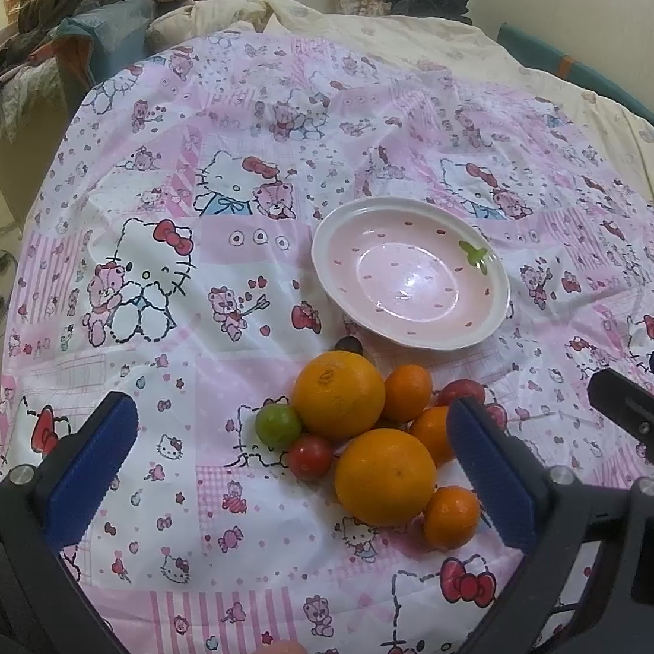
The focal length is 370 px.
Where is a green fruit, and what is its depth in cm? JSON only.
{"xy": [276, 421], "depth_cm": 22.5}
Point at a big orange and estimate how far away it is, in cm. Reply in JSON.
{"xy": [385, 475], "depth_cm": 18.5}
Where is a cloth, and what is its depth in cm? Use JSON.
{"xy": [207, 555], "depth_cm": 16.9}
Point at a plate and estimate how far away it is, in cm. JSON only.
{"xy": [402, 266], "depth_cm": 36.2}
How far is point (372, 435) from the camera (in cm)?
21.0
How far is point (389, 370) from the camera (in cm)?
28.2
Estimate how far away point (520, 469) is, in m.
0.064
